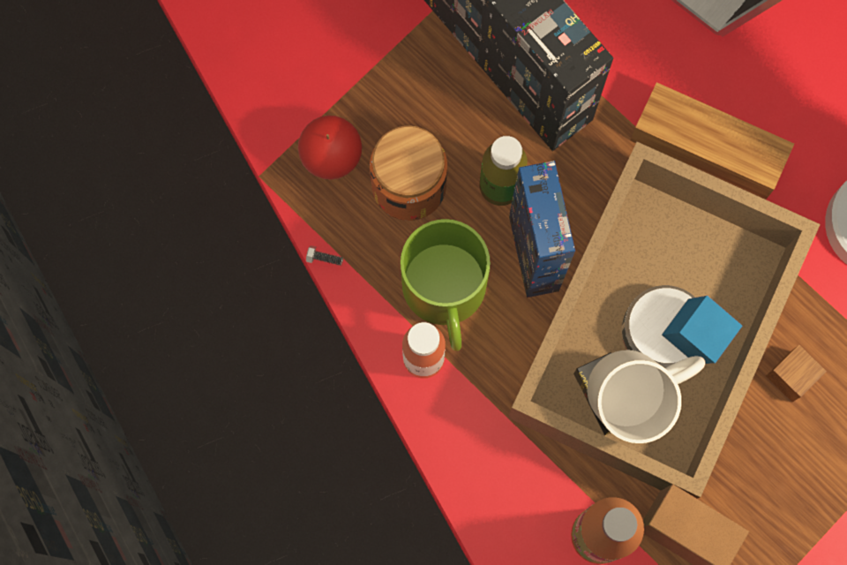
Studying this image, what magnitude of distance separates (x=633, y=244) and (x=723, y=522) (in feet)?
1.016

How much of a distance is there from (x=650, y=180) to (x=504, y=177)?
0.566ft

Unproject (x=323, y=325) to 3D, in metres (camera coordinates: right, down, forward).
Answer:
(-0.147, 0.063, 2.264)

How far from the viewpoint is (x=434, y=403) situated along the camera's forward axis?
1.574 m

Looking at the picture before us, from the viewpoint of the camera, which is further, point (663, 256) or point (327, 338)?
point (327, 338)

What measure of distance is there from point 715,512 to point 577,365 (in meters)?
0.212

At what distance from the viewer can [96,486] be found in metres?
1.723

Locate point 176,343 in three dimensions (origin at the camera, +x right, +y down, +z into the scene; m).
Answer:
(-0.362, 0.090, 2.258)

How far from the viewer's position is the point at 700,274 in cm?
160.0

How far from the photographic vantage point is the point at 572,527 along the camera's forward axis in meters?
1.544

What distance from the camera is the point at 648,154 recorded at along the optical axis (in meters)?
1.553

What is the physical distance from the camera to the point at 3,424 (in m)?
1.393

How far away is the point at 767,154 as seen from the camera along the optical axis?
1.585 meters

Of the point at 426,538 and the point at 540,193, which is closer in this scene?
the point at 540,193

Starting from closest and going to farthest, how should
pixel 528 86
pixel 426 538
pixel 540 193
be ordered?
pixel 540 193 → pixel 528 86 → pixel 426 538

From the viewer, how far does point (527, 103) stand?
1.593 meters

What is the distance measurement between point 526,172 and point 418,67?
0.876 feet
